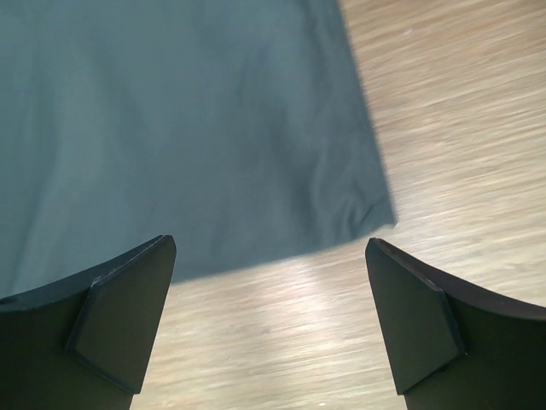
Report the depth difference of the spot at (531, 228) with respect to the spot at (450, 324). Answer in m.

The spot at (531, 228) is farther by 0.215 metres.

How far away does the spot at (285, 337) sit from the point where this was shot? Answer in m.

Somewhere near 0.331 metres.

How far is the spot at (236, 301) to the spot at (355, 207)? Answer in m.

Straight line: 0.149 metres.

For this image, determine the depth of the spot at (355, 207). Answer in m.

0.314 metres.

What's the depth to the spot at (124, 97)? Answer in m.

Approximately 0.342 metres.

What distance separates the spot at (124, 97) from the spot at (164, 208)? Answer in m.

roughly 0.122 metres

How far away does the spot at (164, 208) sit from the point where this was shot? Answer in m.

The spot at (164, 208) sits about 0.342 metres away.

